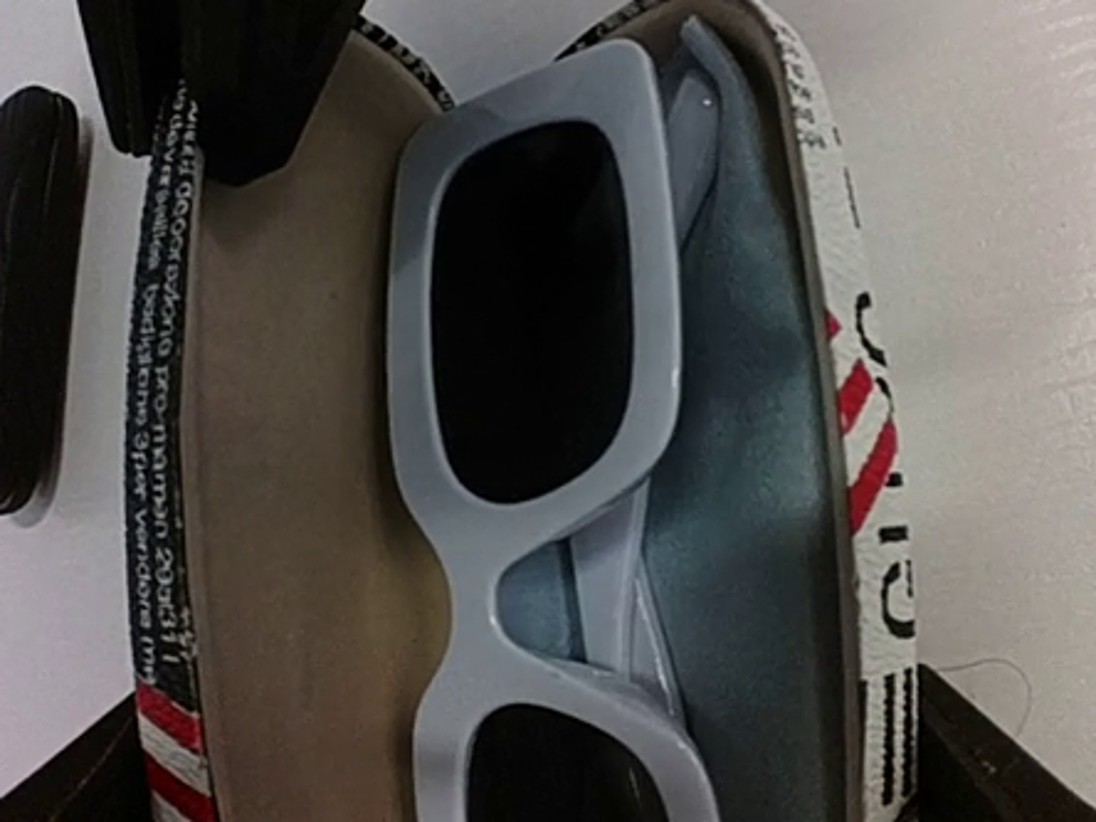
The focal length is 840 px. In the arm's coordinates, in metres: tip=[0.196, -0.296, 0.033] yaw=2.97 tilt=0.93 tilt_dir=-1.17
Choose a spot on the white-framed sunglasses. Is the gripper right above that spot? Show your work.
White-framed sunglasses: at (514, 549)
Where the gripper would land: (535, 733)
Offset right in the image ~ -0.001 m
Offset up in the image ~ 0.023 m
Image right, in the arm's axes = (cos(yaw), sin(yaw)) = (cos(2.97), sin(2.97)) = (-0.985, 0.171)
Image up, in the arm's axes = (-sin(yaw), cos(yaw)) = (-0.171, -0.985)
Move = offset right * image right + offset up * image up = -0.001 * (-0.985, 0.171) + 0.023 * (-0.171, -0.985) = (-0.003, -0.023) m
New position = tip + move = (0.196, -0.296) + (-0.003, -0.023) = (0.193, -0.319) m
Distance to move = sqrt((-0.003)**2 + (-0.023)**2) = 0.023 m
Lined up (within 0.02 m)? 0.023 >= 0.02, so no
